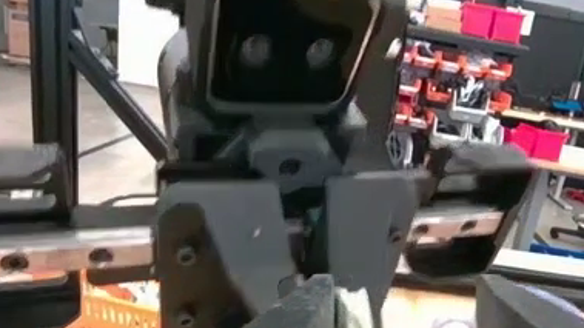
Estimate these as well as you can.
| nearer item, the spot at pixel x=117, y=217 vs the spot at pixel x=500, y=134 | The spot at pixel x=117, y=217 |
| viewer distance to the spot at pixel x=421, y=13 | 2.079m |
| the spot at pixel x=456, y=242 depth (from camera) | 0.198m |
| the spot at pixel x=251, y=165 distance from viewpoint | 0.154m |
| the spot at pixel x=352, y=74 depth (from camera) | 0.156m |
| lens-to-spot at pixel x=439, y=25 distance | 2.064m |
